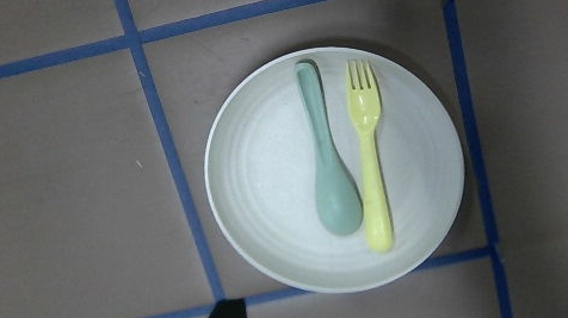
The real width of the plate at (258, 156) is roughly 20.7 cm.
